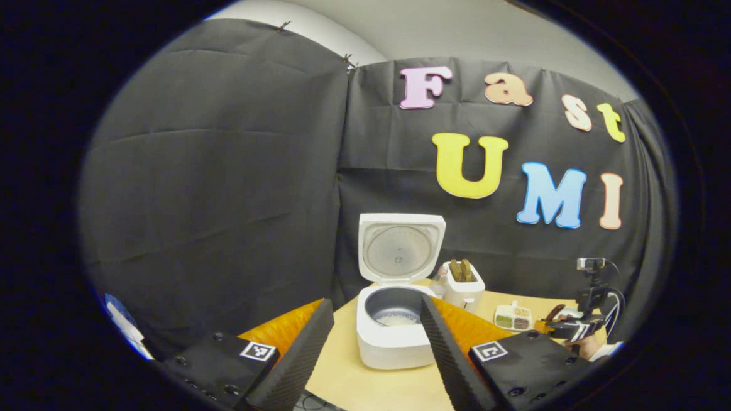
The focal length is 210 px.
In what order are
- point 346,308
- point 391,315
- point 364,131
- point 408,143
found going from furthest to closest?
point 364,131 → point 408,143 → point 346,308 → point 391,315

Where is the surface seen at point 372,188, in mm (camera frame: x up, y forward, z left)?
(105, 1106, -38)

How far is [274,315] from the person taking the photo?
798 mm

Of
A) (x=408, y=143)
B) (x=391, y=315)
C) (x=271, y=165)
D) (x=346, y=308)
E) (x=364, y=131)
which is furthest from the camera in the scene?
(x=364, y=131)

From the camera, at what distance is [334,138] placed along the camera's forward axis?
1.134m

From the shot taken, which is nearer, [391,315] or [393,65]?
[391,315]

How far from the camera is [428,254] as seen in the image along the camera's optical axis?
0.602 meters

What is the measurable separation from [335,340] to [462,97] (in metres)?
1.345

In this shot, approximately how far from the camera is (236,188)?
0.673 meters

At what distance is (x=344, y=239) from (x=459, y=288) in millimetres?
796

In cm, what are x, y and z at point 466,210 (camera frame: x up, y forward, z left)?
(-2.6, 87.5, -48.0)

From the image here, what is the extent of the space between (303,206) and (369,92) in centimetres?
91.7

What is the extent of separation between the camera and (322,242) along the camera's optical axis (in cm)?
111.0

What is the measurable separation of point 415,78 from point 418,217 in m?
1.000

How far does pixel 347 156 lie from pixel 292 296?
95.9 cm

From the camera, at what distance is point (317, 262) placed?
1074mm

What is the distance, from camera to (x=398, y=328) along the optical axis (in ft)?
1.213

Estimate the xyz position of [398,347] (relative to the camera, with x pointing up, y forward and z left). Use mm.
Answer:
(-337, 316, -65)

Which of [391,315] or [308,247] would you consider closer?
[391,315]

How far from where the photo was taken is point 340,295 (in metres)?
1.222

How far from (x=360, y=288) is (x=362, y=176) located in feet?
2.647

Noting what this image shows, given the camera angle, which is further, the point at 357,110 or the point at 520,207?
the point at 357,110

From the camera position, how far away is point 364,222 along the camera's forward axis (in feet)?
1.829
